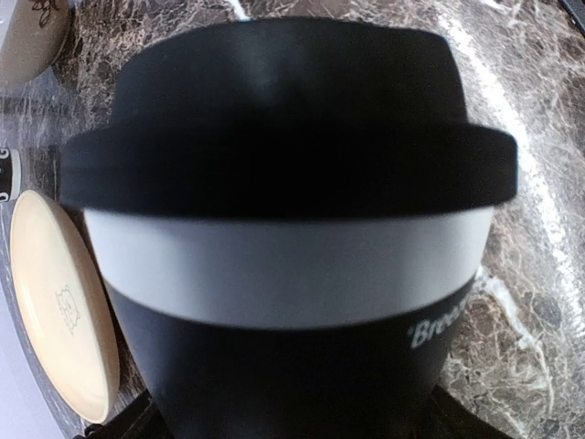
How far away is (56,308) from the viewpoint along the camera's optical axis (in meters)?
0.230

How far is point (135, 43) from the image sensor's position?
152 mm

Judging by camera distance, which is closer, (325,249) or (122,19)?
(325,249)

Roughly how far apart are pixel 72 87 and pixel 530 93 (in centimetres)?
28.0

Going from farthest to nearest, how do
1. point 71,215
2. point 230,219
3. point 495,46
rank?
point 71,215 → point 495,46 → point 230,219

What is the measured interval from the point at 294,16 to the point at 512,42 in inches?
3.23

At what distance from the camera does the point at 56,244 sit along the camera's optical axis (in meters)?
0.208

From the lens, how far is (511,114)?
78 mm

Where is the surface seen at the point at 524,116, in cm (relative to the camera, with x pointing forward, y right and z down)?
(7.6, 7.6, -3.3)

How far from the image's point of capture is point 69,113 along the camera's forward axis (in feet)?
0.640

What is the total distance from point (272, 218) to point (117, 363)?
0.196m

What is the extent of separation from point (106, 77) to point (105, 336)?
0.164 meters

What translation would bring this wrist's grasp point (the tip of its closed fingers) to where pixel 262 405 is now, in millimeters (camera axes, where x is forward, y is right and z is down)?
(-49, -6, -25)

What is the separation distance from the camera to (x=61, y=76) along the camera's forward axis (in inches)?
7.97

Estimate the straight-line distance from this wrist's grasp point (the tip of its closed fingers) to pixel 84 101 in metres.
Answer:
0.221

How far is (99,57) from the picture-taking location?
171mm

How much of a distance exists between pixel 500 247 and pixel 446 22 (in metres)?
0.078

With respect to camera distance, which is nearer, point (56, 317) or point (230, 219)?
point (230, 219)

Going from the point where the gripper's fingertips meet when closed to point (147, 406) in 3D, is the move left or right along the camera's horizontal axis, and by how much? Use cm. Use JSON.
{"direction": "left", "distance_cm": 3.8}

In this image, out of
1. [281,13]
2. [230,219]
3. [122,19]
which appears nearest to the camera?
[230,219]

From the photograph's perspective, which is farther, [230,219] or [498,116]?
[498,116]

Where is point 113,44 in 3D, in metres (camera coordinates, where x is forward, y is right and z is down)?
(0.162, -0.113, -0.116)

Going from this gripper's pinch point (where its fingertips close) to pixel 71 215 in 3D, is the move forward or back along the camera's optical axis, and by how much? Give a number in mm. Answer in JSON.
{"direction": "forward", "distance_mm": 96}

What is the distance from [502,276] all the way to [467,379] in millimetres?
41

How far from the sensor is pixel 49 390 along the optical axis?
324 millimetres

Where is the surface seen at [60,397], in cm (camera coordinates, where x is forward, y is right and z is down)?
(30.1, -30.3, 23.9)

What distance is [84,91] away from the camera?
0.182 meters
